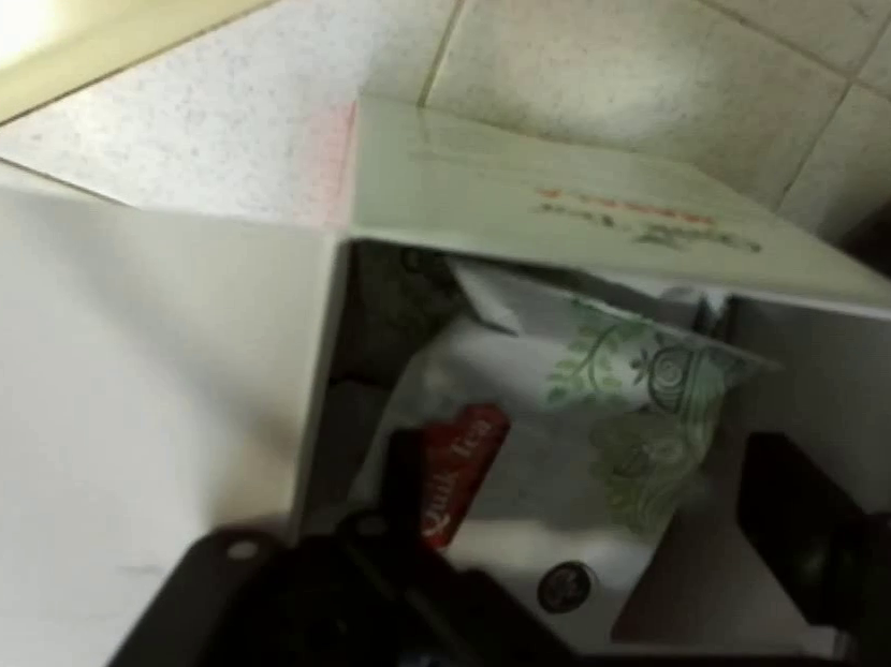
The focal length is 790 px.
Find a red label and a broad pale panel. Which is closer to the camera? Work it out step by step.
Red label: pixel (468, 467), depth ≈ 15.7 cm
Broad pale panel: pixel (15, 450), depth ≈ 11.4 cm
Compare the depths: 11.4 < 15.7
Answer: broad pale panel
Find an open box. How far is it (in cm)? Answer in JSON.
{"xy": [873, 398], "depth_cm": 13.8}
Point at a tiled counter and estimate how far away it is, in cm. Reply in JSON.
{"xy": [658, 75], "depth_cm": 21.6}
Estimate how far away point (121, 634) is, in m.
0.13
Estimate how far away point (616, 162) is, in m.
0.20
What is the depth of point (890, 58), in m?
0.22
